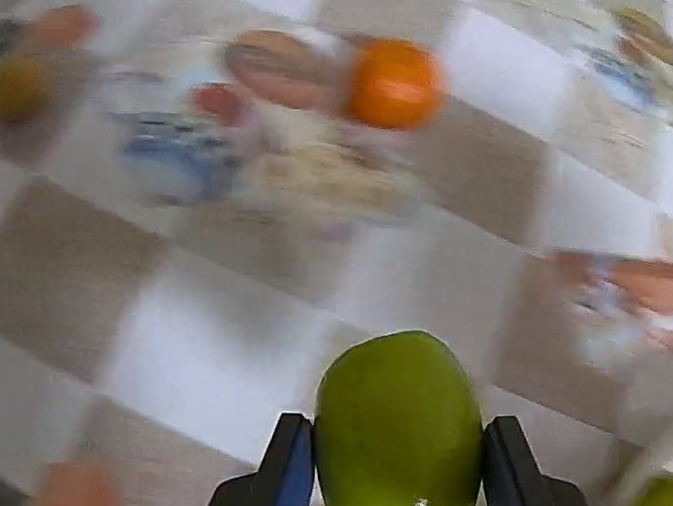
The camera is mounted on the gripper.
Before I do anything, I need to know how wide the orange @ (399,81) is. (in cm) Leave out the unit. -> 3.7
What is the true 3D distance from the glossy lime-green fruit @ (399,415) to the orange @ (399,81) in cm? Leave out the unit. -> 15.4
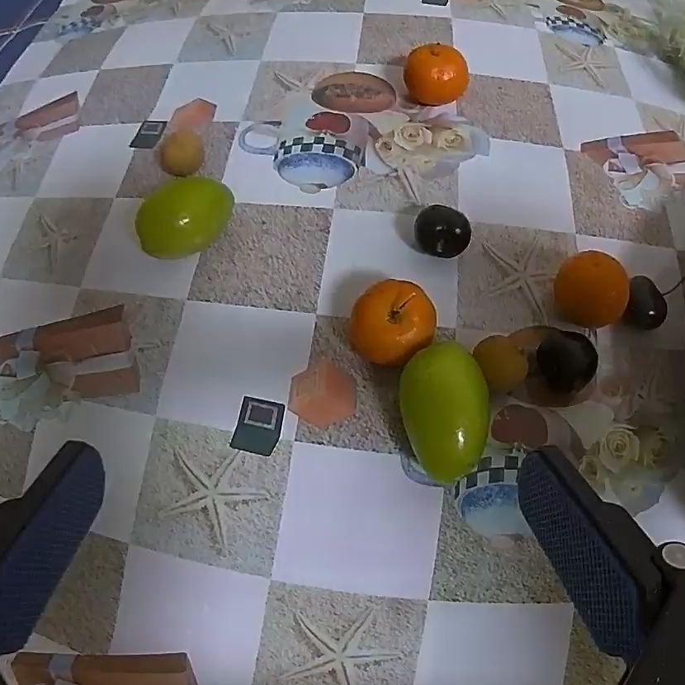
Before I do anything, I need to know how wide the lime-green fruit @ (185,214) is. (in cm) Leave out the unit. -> 5.1
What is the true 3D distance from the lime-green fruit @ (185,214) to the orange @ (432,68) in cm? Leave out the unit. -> 16.5
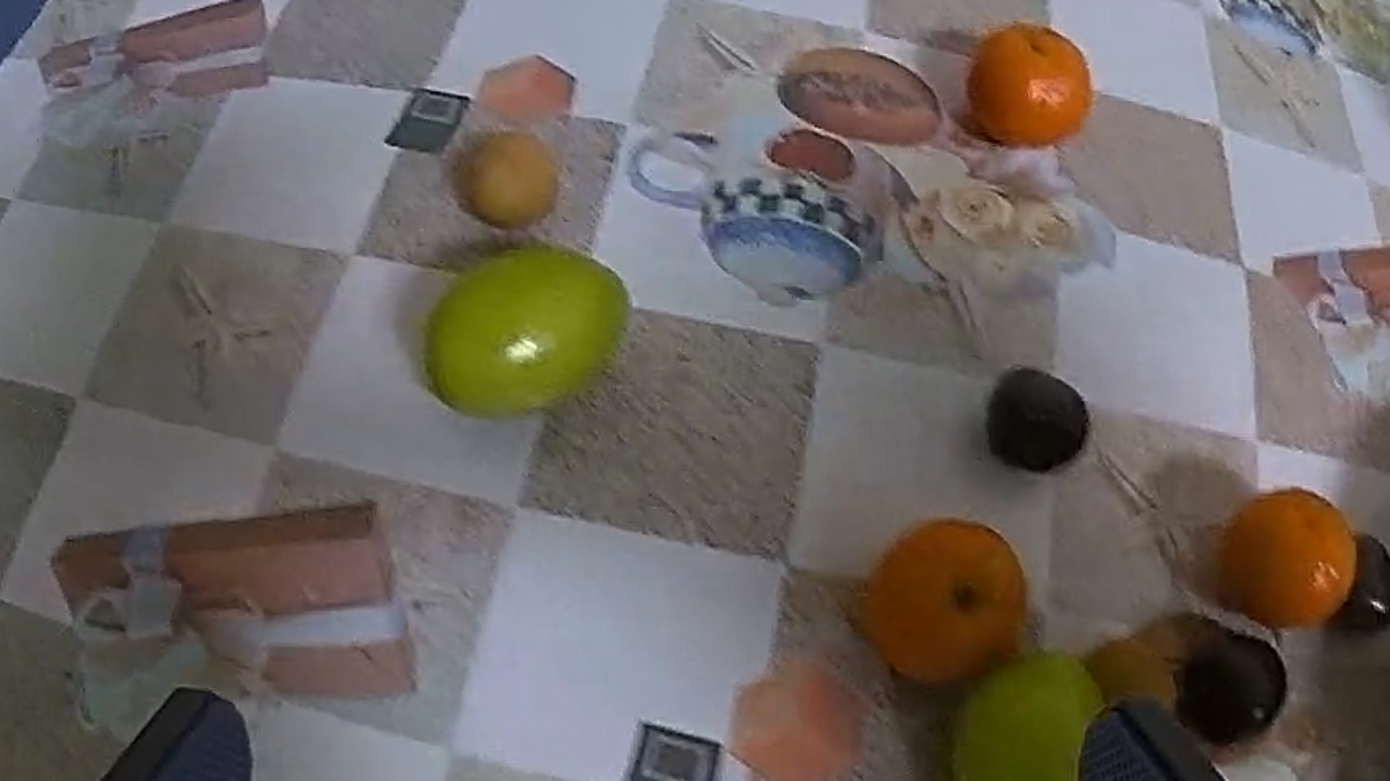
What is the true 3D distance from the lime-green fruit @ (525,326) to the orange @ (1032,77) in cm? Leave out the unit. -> 17.2
